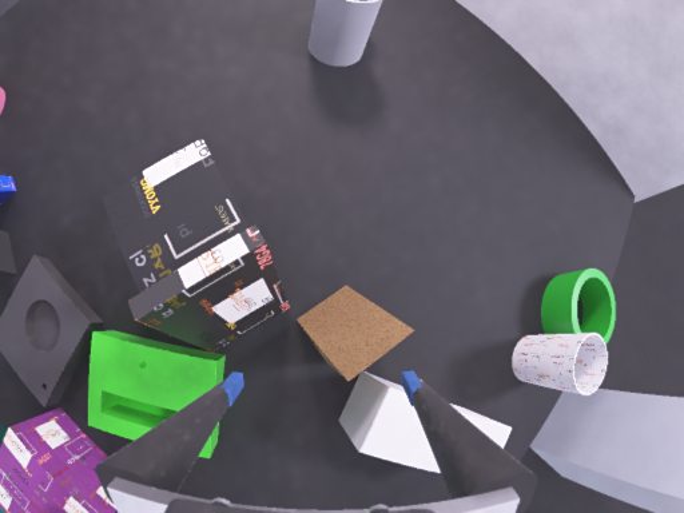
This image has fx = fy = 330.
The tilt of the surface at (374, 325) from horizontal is 62 degrees.
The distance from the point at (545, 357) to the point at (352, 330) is 19.3cm.
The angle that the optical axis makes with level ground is 75 degrees.
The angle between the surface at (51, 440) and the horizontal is 90 degrees.
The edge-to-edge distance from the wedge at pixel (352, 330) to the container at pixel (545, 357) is 16.0cm.
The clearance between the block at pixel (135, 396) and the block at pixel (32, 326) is 1.3cm.
